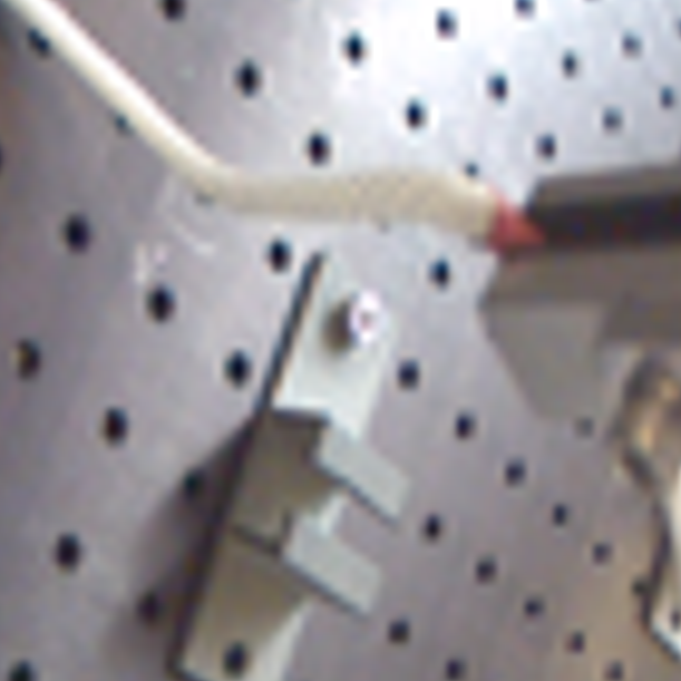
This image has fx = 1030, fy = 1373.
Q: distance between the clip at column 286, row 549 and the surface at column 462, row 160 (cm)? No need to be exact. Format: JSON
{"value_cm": 11}
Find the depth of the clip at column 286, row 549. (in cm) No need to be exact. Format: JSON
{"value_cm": 23}
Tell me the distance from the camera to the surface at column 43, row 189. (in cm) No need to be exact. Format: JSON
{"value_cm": 22}
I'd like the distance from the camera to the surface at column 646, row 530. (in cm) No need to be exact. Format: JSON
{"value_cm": 36}
